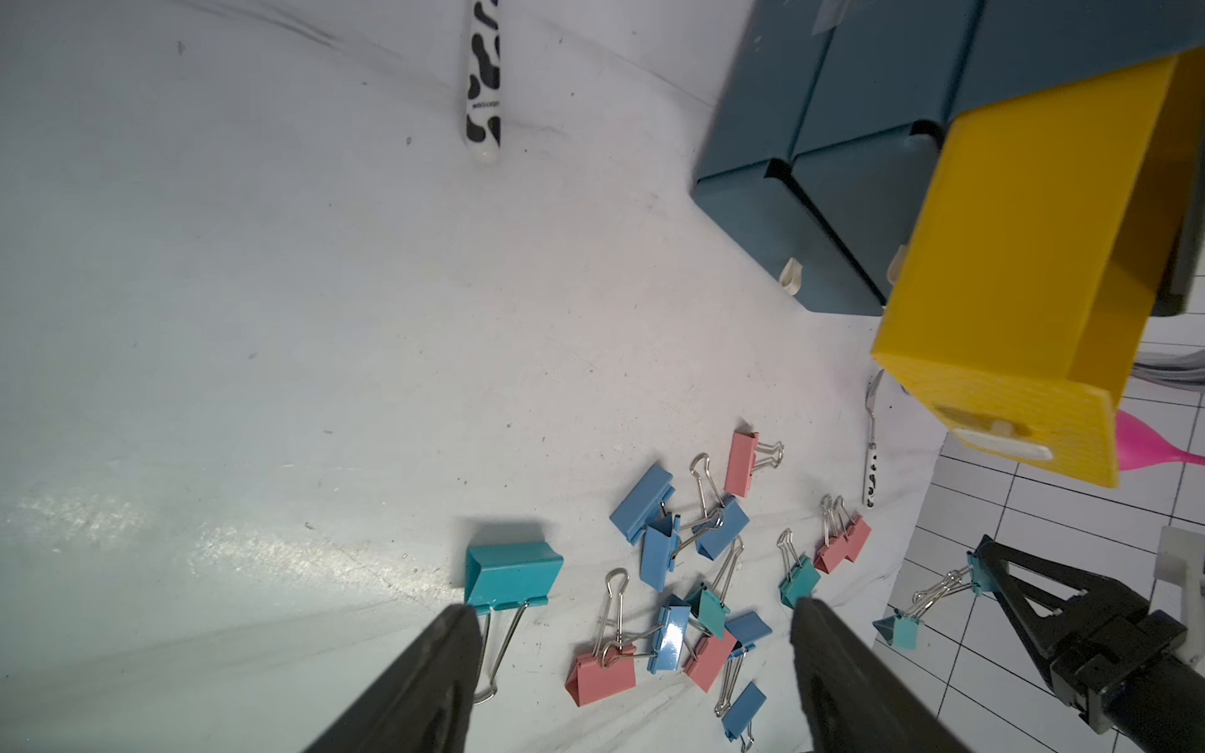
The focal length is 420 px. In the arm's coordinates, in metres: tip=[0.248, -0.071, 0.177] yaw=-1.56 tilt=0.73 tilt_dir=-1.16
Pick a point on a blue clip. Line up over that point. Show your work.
Blue clip: pixel (646, 500)
Where the gripper would land: (424, 430)
Error right in the picture ≈ 0.136 m
Error up in the picture ≈ -0.072 m
Picture right, in the arm's axes = (cos(yaw), sin(yaw)) = (cos(-1.56), sin(-1.56)) = (0.011, -1.000)
Picture up, in the arm's axes = (-sin(yaw), cos(yaw)) = (1.000, 0.011)
Move = error right × picture right + error up × picture up = 0.136 × (0.011, -1.000) + (-0.072) × (1.000, 0.011) = (-0.071, -0.137) m
New position = tip + move = (0.248, -0.071) + (-0.071, -0.137) = (0.177, -0.208) m
Distance to move = √((-0.071)² + (-0.137)²) = 0.154 m
Lined up before moving (within 0.02 m)? 0.154 ≥ 0.02, so no
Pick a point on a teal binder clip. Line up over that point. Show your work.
Teal binder clip: pixel (801, 576)
Where the gripper would land: (424, 430)
Error right in the picture ≈ 0.360 m
Error up in the picture ≈ -0.227 m
Picture right, in the arm's axes = (cos(yaw), sin(yaw)) = (cos(-1.56), sin(-1.56)) = (0.011, -1.000)
Picture up, in the arm's axes = (-sin(yaw), cos(yaw)) = (1.000, 0.011)
Move = error right × picture right + error up × picture up = 0.360 × (0.011, -1.000) + (-0.227) × (1.000, 0.011) = (-0.223, -0.362) m
New position = tip + move = (0.248, -0.071) + (-0.223, -0.362) = (0.025, -0.433) m
Distance to move = √((-0.223)² + (-0.362)²) = 0.425 m
Lined up before moving (within 0.02 m)? 0.425 ≥ 0.02, so no
